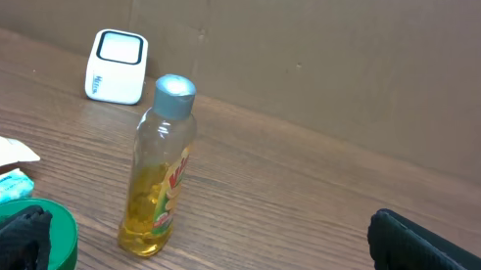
Prompt: right shift needed to reach the yellow oil bottle? (yes/no)
Response: no

Prompt: What move in the plane perpendicular to the gripper's axis makes the tool tip face the green-lidded jar head-on in cm?
Response: left by 9.2 cm / down by 8.1 cm

Prompt: Forward distance along the approach axis, fingertips to the yellow oil bottle in cm?
Response: 13.1 cm

